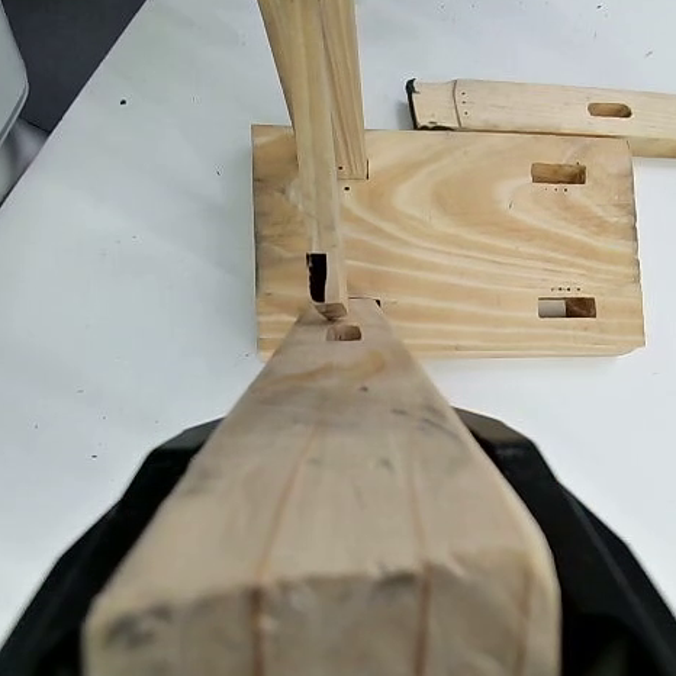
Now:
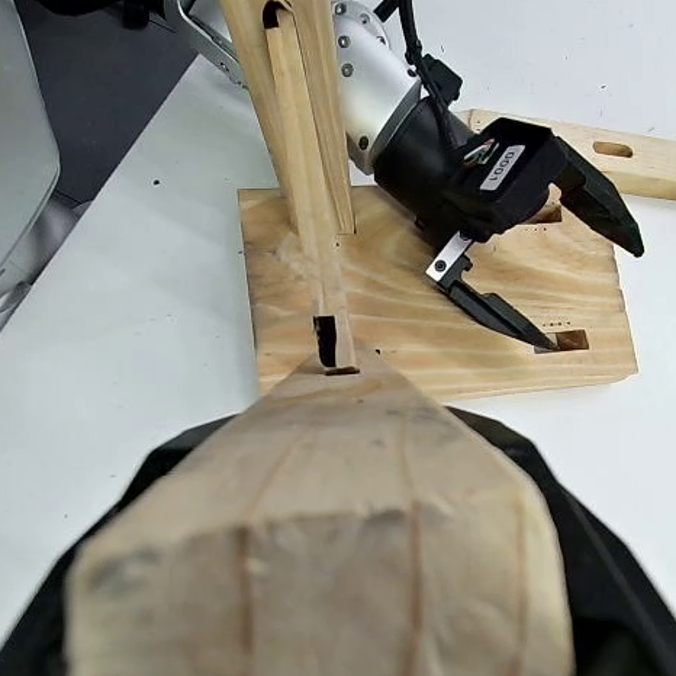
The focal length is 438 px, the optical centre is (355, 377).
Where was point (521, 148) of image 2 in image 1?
moved
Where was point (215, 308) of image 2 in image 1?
[186, 233]
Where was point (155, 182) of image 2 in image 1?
[122, 101]
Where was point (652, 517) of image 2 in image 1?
[618, 454]
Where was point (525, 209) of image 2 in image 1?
moved
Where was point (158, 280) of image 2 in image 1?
[129, 204]
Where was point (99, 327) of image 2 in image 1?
[71, 249]
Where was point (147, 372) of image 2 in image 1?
[118, 295]
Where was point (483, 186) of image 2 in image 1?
moved
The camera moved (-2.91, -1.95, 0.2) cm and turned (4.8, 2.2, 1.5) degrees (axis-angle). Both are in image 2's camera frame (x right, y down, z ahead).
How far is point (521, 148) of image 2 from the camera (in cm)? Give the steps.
Match in image 1: it moved, so can't triangulate
Depth: about 19.1 cm
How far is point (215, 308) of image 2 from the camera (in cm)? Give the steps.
Match in image 1: (186, 233)
Lens distortion: small
With the camera's turn undone = (186, 233) rotated by (-4.8, -2.2, -1.5) degrees = (167, 275)
Parallax in x = 167 - 215 = -48 px
Pixels from centre = 167 - 355 = -188 px
Depth = (focal length * move right - pixels from centre * move ahead) / parallax = (438 * (-2.91) - (-188) * 0.2) / (-48) = (-1274.58 - (-37.6)) / (-48) = -1236.98 / (-48) = 25.8 cm
